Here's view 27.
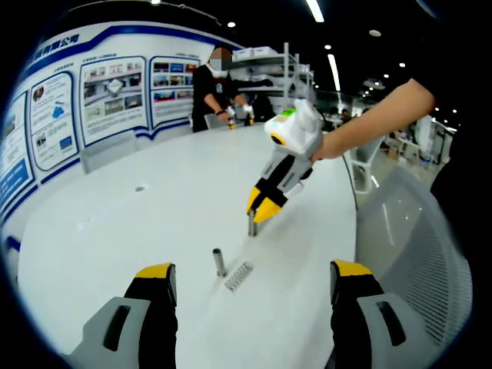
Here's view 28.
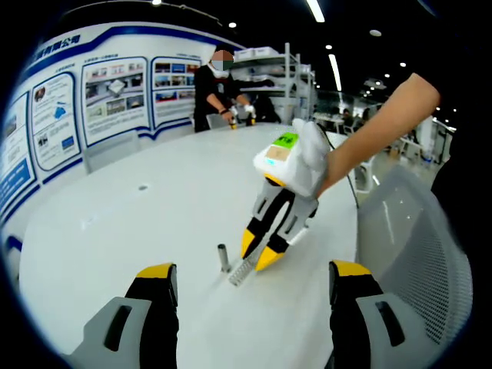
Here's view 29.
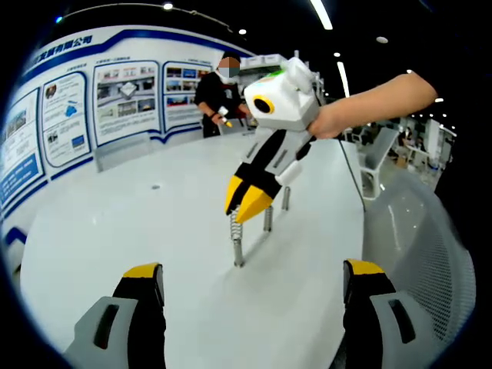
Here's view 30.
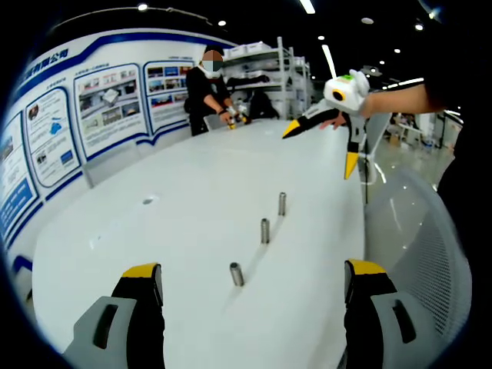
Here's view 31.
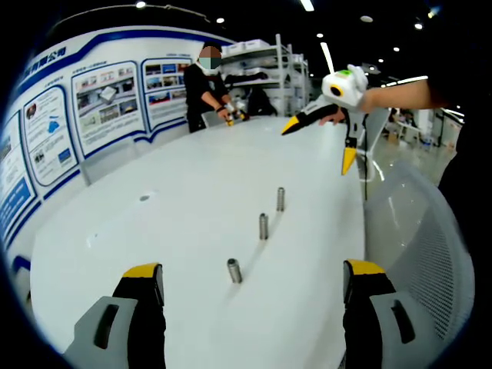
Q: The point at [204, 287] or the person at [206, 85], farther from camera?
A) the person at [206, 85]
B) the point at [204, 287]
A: A)
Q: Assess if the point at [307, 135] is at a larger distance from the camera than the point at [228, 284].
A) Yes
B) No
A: A)
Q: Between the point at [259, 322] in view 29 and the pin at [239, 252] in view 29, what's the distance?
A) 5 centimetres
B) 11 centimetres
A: B)
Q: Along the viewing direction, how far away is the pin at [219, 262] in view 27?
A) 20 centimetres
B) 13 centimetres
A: A)
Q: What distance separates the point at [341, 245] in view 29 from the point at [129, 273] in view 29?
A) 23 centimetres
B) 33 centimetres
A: B)
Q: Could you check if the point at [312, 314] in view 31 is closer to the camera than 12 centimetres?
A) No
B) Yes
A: A)
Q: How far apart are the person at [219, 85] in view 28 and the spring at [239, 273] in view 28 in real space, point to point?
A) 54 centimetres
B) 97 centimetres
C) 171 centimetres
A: C)
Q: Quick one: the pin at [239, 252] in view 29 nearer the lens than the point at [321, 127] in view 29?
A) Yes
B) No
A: B)
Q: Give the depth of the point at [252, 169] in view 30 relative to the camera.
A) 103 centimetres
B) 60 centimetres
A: B)
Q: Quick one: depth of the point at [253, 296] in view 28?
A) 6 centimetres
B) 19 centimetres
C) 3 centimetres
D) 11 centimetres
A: B)
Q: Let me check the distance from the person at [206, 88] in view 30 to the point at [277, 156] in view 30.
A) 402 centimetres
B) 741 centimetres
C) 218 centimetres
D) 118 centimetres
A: D)
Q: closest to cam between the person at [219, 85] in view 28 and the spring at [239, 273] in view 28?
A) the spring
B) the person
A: A)
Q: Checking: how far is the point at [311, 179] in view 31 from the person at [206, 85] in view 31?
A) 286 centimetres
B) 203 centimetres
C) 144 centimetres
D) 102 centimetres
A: C)
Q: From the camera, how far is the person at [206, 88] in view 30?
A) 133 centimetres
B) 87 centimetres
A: A)
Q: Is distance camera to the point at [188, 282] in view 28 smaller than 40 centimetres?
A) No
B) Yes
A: B)
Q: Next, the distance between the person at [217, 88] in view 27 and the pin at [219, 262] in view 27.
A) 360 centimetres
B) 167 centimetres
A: B)
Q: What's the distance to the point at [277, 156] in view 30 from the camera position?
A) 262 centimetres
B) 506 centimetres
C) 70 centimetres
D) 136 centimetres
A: C)
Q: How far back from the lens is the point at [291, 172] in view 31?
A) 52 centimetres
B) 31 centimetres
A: A)
